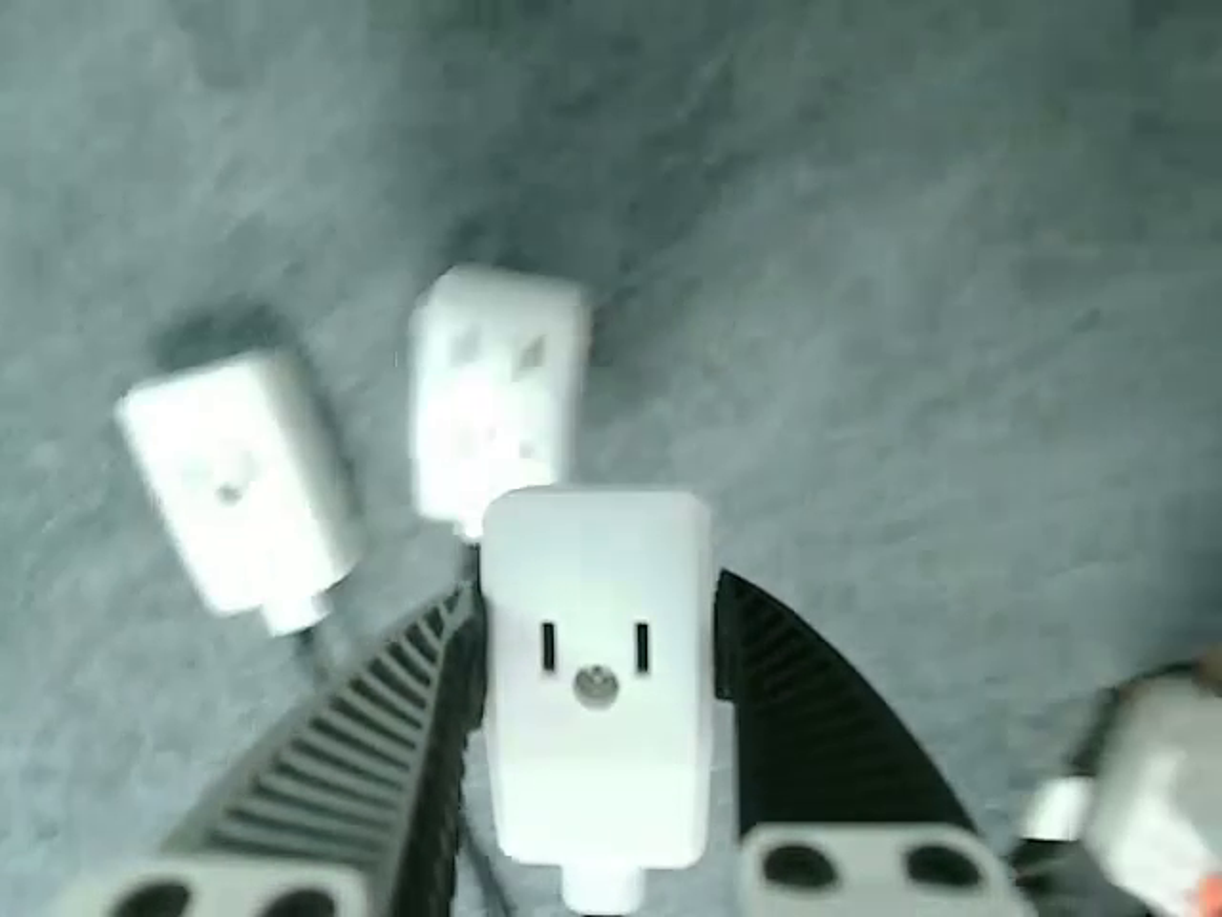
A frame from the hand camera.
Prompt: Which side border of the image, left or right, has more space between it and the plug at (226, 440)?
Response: right

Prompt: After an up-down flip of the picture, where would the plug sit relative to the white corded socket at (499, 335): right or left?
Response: left

